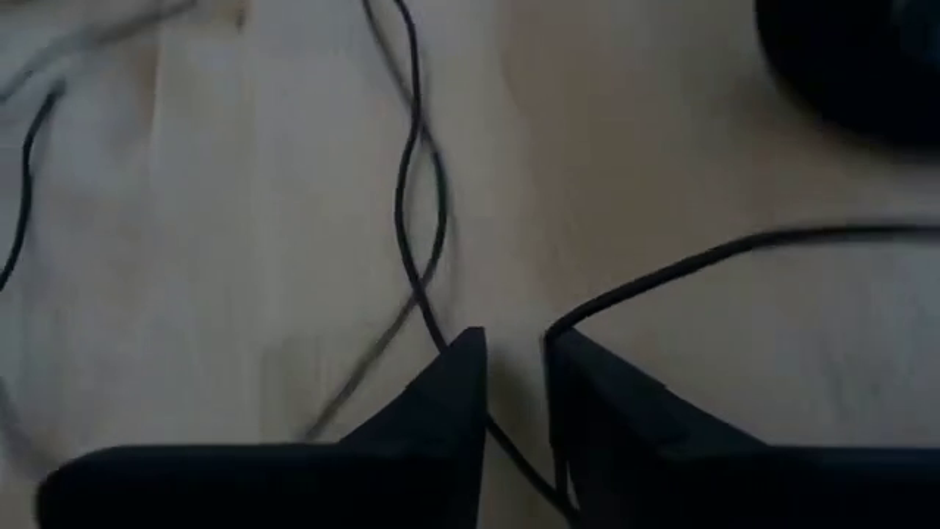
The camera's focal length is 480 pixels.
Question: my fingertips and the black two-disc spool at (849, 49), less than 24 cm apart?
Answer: yes

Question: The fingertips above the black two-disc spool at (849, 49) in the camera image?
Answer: no

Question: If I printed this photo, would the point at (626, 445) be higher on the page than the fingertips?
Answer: no

